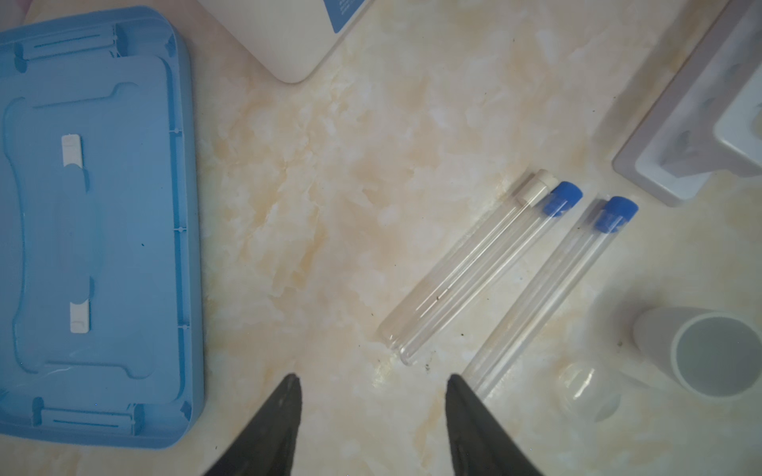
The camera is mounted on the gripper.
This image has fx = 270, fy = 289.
Operator: With the camera held level facing north, which way from centre lies the white rack seen at (659, 165), west or east?
1. east 2. west
Robot: 1.
Operator: Pulling the white rack seen at (659, 165) to centre it in the picture: is the leading edge its right or left side?
1. left 2. right
Robot: 1.
